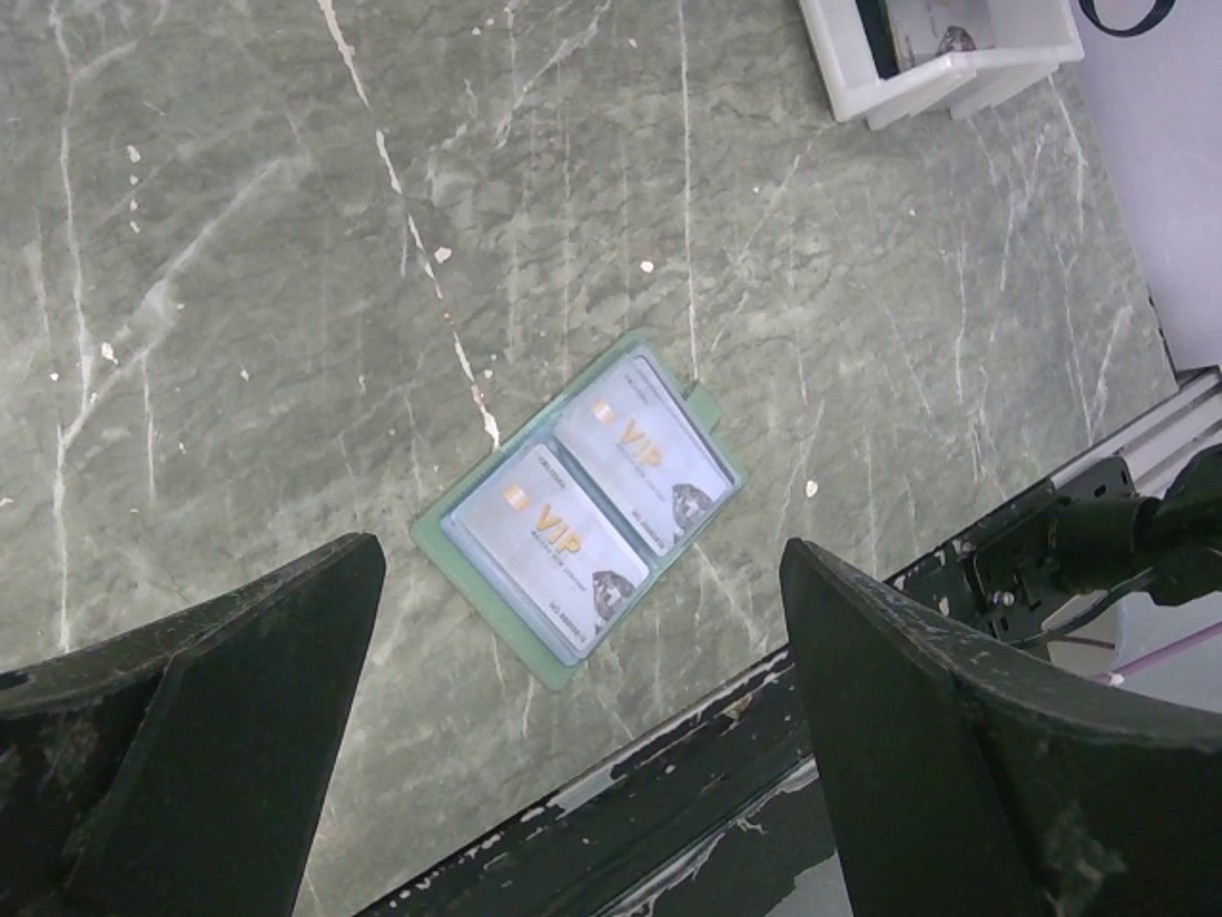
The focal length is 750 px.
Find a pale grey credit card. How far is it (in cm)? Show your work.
Location: (625, 428)
Opposite edges: (590, 385), (703, 517)
Size in pixels = sqrt((703 - 590)**2 + (517 - 385)**2) = 174 px
Actual size ~ 9.0 cm
Distance from the camera = focal length * actual size / size in pixels = 750 * 9.0 / 174 = 38.8 cm
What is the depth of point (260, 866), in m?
0.099
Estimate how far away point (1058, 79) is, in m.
0.610
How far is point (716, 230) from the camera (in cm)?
42.9
